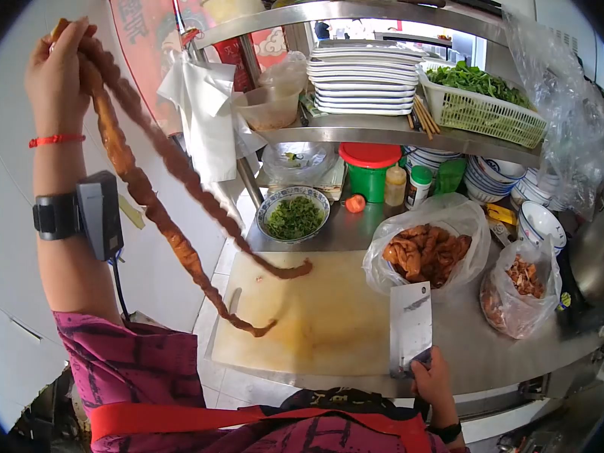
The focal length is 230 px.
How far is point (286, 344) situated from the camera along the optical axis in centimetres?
49.0

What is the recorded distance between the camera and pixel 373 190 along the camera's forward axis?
71.1cm

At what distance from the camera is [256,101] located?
0.534 m

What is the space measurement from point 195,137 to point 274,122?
0.589ft

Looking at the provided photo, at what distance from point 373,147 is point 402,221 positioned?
28.2 centimetres

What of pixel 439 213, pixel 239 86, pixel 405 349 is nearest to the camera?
pixel 405 349

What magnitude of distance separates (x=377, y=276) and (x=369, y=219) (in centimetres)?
31.3

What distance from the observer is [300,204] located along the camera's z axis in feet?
2.244

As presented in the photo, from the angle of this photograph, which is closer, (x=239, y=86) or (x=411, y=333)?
(x=411, y=333)

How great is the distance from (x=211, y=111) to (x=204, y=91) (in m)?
0.052

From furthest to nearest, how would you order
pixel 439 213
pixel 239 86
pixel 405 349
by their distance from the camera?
1. pixel 239 86
2. pixel 439 213
3. pixel 405 349

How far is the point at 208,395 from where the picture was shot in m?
1.015

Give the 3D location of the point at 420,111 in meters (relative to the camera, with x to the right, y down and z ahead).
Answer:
(0.300, -0.294, 0.480)

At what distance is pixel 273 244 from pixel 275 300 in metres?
0.202

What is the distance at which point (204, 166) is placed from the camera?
0.450 m

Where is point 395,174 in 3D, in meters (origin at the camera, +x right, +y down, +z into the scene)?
(0.242, -0.136, 0.558)

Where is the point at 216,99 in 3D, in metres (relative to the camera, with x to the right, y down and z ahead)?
(-0.175, -0.262, 0.403)

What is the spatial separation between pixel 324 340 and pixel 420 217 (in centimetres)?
34.4

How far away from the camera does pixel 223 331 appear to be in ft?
1.727

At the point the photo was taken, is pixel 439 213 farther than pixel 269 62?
No

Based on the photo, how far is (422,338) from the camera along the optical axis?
34.6 cm

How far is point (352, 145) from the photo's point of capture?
2.155 ft
